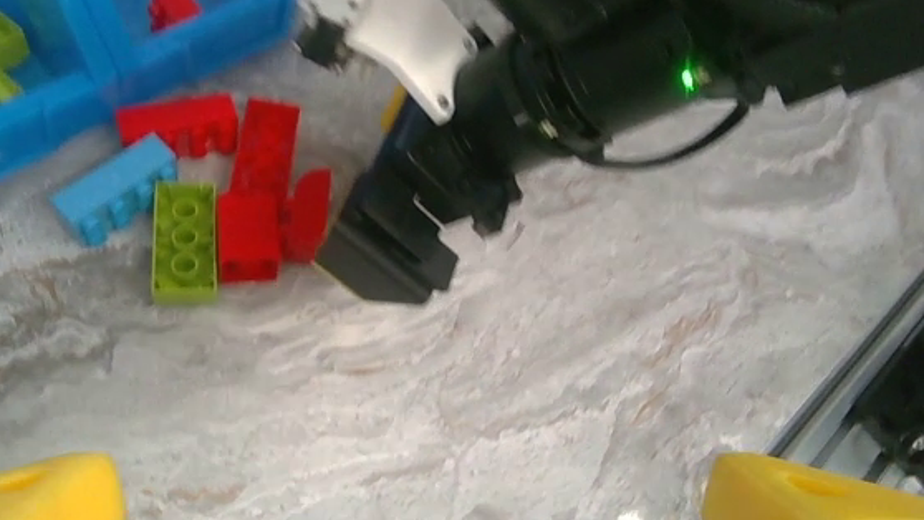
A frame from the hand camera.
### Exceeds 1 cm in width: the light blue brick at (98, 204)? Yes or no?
yes

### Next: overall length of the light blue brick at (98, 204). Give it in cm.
6.5 cm

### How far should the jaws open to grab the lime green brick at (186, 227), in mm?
32 mm

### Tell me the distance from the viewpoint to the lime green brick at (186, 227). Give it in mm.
342 mm

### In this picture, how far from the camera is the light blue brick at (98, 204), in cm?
32.6 cm

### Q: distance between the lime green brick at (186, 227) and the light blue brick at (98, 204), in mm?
44 mm

